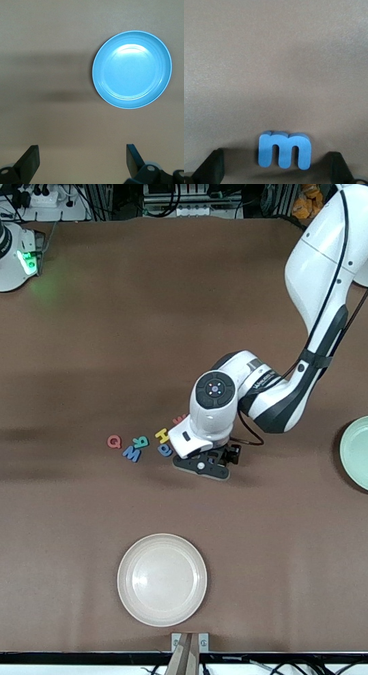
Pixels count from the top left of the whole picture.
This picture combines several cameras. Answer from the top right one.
How far is the small blue letter at (x=283, y=150) from the fingertips, broken down into sideways, up-down and forward-back? Answer in centimeters. A rough figure will do.
right: 1 cm, up: 2 cm, back: 2 cm

